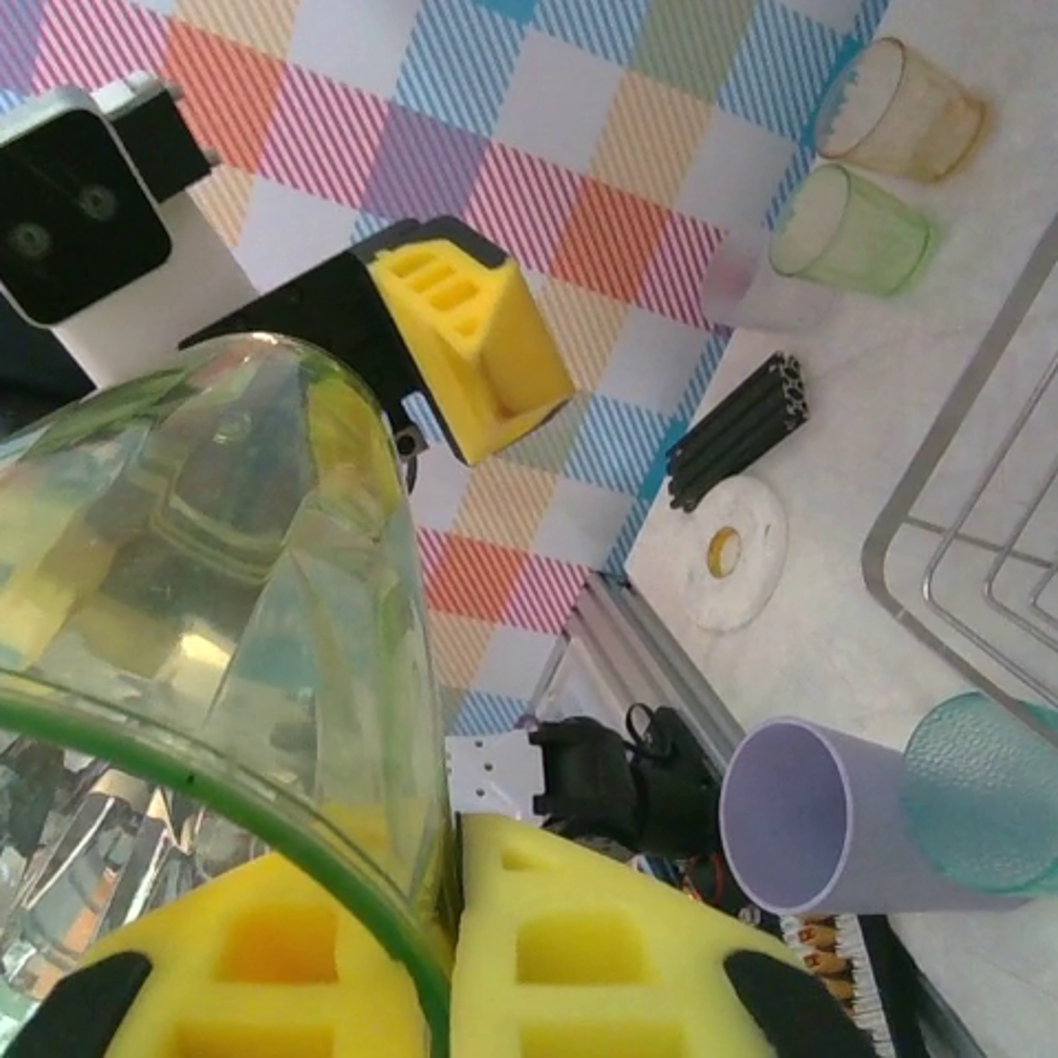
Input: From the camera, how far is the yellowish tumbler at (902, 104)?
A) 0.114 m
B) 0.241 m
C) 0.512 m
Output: C)
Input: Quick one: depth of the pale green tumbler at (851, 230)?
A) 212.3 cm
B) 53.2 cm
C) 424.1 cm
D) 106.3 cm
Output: B)
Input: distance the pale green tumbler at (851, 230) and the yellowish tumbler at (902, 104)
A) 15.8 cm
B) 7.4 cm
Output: B)
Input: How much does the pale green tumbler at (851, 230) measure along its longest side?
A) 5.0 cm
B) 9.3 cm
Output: B)
